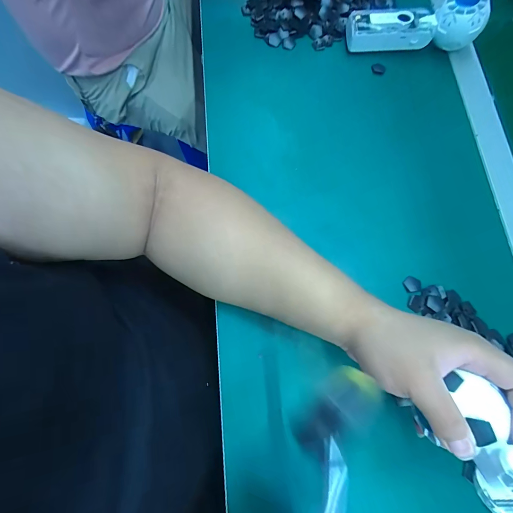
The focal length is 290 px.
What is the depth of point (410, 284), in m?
0.326
